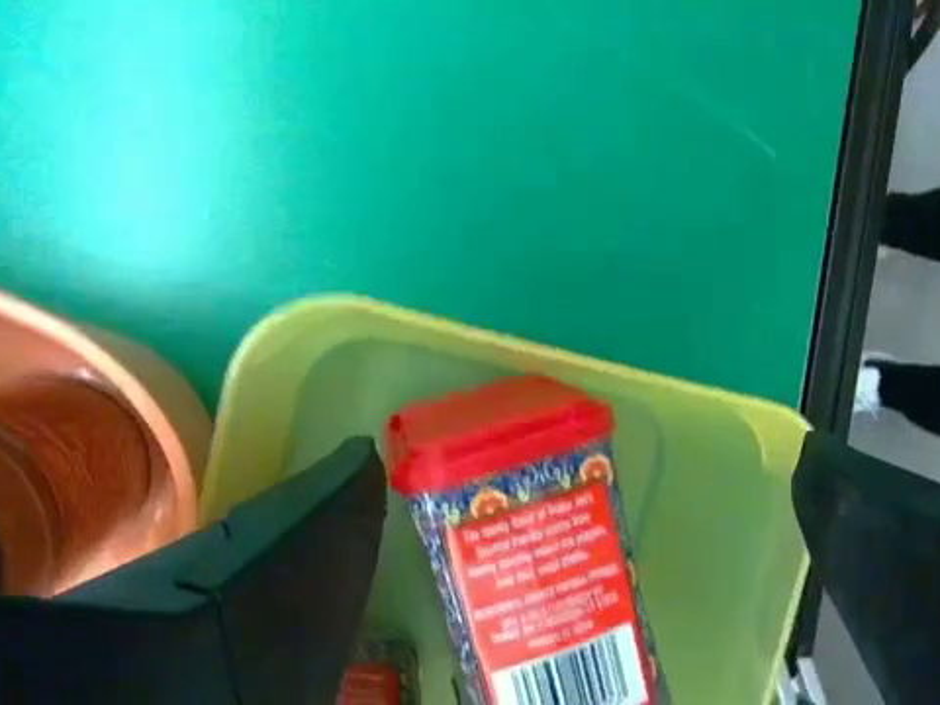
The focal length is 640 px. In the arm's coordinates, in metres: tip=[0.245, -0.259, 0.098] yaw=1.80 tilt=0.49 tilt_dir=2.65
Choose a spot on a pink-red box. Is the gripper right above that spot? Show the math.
Pink-red box: at (521, 539)
Spot straight below the gripper: (551, 455)
Gap right in the image ≈ -0.006 m
Gap up in the image ≈ -0.017 m
Image right, in the arm's axes = (cos(yaw), sin(yaw)) = (cos(1.80), sin(1.80)) = (-0.227, 0.974)
Image up, in the arm's axes = (-sin(yaw), cos(yaw)) = (-0.974, -0.227)
Move = gap right · image right + gap up · image up = -0.006 · (-0.227, 0.974) + (-0.017) · (-0.974, -0.227) = (0.018, -0.002) m
New position = tip + move = (0.245, -0.259) + (0.018, -0.002) = (0.263, -0.261) m
Distance to move = √(0.018² + (-0.002)²) = 0.018 m
Lined up (within 0.02 m)? 0.018 < 0.02, so yes
